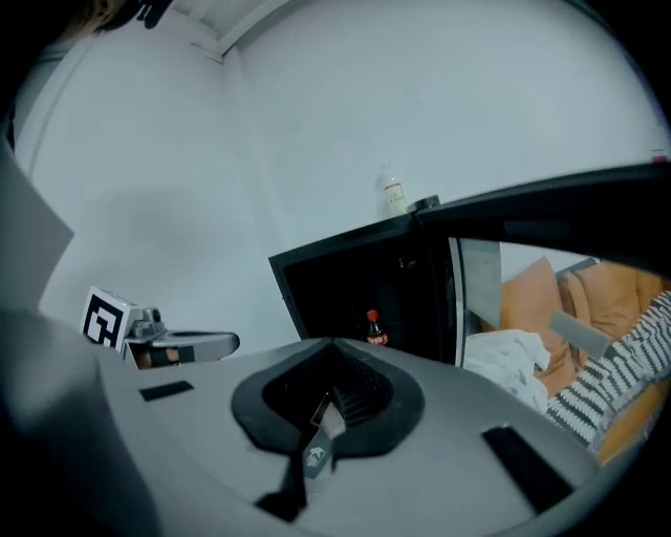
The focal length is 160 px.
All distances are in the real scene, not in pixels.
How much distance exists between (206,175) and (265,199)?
1.006 feet

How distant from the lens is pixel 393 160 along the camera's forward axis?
52.3cm

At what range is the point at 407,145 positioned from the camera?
0.487 m

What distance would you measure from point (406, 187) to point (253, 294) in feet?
2.576

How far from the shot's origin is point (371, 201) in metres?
0.595

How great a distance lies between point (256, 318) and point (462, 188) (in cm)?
99.9

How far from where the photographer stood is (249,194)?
2.398ft

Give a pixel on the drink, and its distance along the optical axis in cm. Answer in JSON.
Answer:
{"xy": [372, 328], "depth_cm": 41.0}

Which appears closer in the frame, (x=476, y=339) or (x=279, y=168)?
(x=476, y=339)

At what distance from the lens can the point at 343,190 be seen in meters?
0.617

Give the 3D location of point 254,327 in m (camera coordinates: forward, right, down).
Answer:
(0.630, -0.363, 0.280)

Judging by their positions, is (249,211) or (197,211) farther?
(249,211)

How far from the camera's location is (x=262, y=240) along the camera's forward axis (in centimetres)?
77.4

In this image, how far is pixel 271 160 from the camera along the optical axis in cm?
67.5

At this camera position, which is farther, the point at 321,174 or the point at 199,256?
the point at 321,174

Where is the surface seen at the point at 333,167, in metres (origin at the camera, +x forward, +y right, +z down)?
(0.602, -0.009, -0.407)

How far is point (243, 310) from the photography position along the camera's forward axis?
609mm

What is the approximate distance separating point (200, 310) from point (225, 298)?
0.113 m
